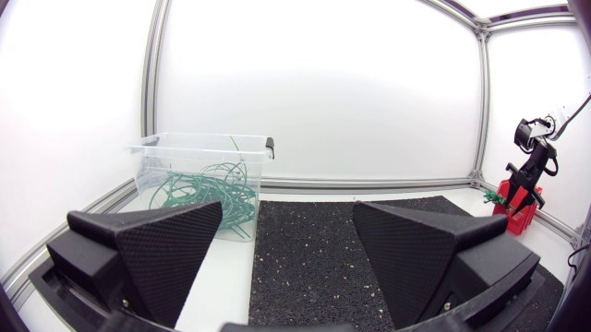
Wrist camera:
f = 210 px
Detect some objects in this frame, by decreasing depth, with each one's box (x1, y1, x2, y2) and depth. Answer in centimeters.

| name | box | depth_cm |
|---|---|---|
| green wire | [149, 156, 256, 239] | 32.1 |
| clear plastic bin | [128, 133, 274, 242] | 30.9 |
| black speckled mat | [248, 196, 469, 331] | 28.7 |

